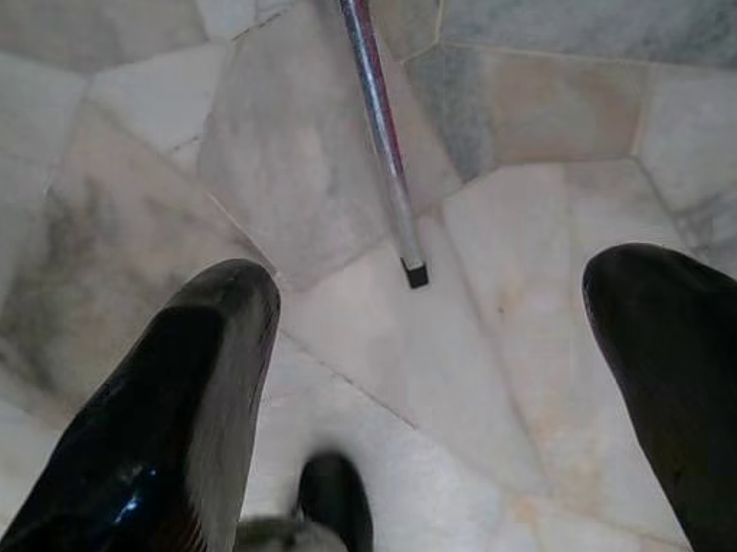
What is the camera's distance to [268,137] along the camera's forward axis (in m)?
0.68

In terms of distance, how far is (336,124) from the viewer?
0.68 meters

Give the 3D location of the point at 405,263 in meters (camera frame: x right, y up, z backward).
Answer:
(0.040, 0.014, -0.646)

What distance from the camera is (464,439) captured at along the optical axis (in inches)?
25.46

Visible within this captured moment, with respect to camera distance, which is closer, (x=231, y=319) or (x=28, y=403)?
(x=231, y=319)

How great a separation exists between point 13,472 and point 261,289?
2.375ft

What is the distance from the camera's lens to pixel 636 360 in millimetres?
87

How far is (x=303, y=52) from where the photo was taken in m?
0.69

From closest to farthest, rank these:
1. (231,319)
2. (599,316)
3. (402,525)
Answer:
(231,319) → (599,316) → (402,525)

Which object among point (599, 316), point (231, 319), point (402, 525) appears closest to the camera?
point (231, 319)

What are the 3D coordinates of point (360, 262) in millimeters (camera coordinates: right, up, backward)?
(-9, 16, -667)

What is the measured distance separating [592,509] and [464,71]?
0.51 m

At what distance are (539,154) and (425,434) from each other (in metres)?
0.34

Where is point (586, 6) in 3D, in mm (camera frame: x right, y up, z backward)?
(258, 320, -693)

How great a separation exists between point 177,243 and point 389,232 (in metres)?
0.25

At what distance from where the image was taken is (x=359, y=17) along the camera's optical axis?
0.40 meters

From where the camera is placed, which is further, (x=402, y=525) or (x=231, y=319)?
(x=402, y=525)

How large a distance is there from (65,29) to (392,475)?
68.1 centimetres

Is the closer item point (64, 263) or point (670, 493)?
point (670, 493)

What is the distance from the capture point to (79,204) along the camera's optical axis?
2.260 feet

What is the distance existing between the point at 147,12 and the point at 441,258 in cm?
47.6

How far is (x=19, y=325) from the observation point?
676 millimetres

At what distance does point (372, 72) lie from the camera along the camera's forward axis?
0.44 metres
